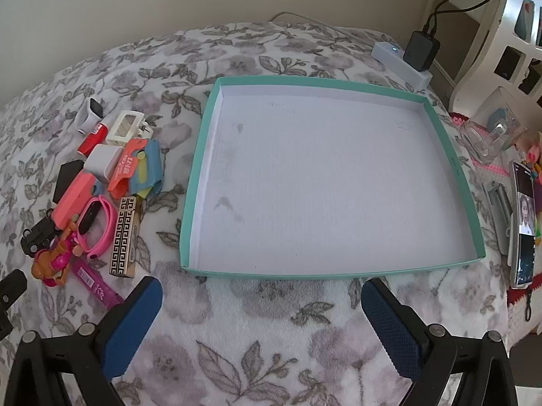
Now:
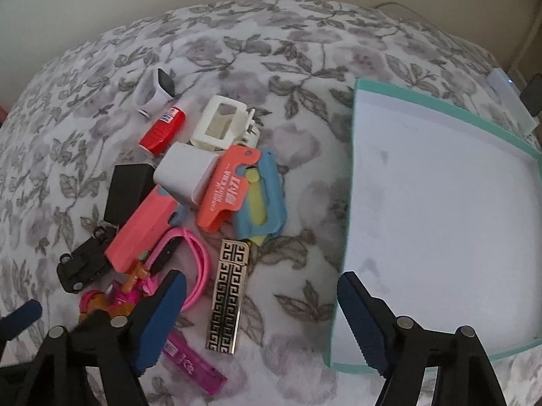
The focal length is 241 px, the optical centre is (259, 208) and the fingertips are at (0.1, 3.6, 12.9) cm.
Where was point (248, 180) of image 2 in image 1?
[138, 158]
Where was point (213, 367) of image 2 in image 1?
[116, 293]
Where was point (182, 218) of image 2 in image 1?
[100, 191]
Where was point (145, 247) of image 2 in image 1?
[75, 210]
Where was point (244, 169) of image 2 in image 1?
[136, 152]
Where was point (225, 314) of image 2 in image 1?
[120, 245]
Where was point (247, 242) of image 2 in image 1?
[136, 195]
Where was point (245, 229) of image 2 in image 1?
[134, 188]
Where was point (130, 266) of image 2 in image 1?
[66, 223]
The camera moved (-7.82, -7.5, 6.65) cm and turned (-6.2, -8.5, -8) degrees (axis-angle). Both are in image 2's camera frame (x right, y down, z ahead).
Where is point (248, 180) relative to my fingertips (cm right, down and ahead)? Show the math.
In image 1: (138, 158)
Lens distortion: too large to triangulate
Estimated depth ≈ 17.7 cm
Right of the camera = (x - centre x) × depth / focal length = (248 - 259) × 17.7 / 241 = -0.8 cm
Down from the camera = (y - centre y) × depth / focal length = (180 - 208) × 17.7 / 241 = -2.1 cm
From the fingertips = (right, down, depth) - fingertips = (-0.8, -2.1, 17.7) - (0.1, 3.6, 12.9) = (-0.9, -5.7, 4.8) cm
Between the fingers? no
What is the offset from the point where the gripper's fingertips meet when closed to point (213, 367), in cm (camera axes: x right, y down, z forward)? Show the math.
In image 1: (116, 293)
Lens distortion: too large to triangulate
Estimated depth ≈ 14.5 cm
Right of the camera ≈ -3.4 cm
Down from the camera ≈ 11.6 cm
From the fingertips = (right, down, depth) - fingertips = (-3.4, 11.6, 14.5) - (0.1, 3.6, 12.9) = (-3.5, 8.0, 1.6) cm
Between the fingers? no
